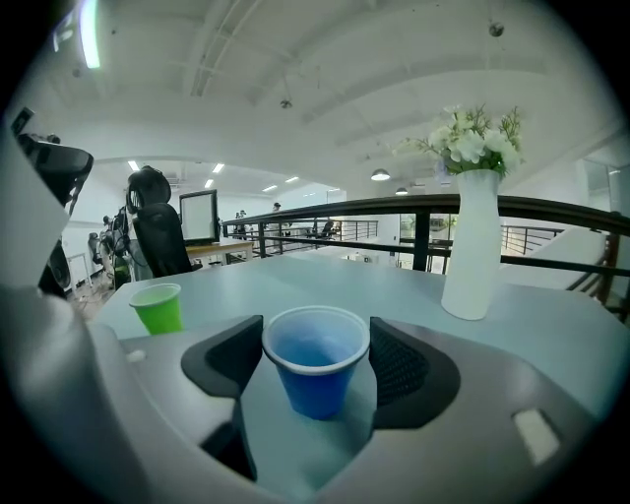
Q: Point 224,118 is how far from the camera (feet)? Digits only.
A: 7.1
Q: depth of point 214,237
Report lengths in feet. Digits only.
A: 3.7
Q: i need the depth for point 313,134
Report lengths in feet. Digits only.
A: 12.3
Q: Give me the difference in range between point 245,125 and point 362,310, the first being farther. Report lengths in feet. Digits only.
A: 7.5
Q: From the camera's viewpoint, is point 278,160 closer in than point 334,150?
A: yes
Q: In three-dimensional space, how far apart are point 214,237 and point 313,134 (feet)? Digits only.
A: 13.8
